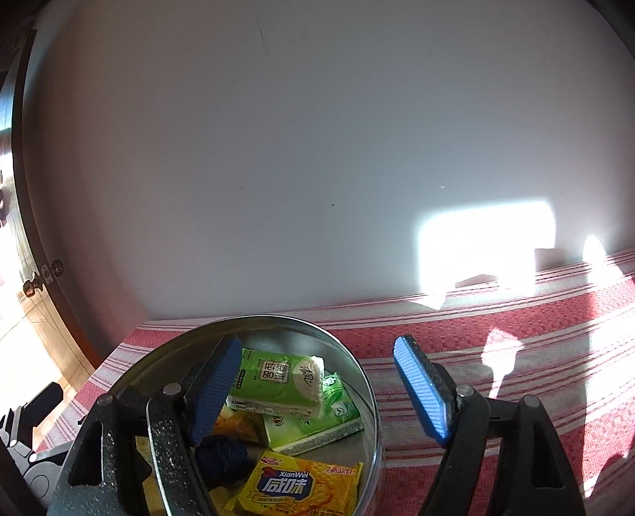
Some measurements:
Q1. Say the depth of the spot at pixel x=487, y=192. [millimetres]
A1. Its depth is about 257 millimetres.

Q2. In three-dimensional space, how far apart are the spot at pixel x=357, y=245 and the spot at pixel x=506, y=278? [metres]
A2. Just about 0.243 metres.

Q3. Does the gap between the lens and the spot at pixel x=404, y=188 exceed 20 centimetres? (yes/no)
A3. yes

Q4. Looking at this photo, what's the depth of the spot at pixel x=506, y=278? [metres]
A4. It's roughly 0.311 metres from the lens.

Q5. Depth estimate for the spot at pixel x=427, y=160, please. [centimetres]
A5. Around 26.0 centimetres.

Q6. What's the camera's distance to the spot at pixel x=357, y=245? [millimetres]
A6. It's 328 millimetres away.

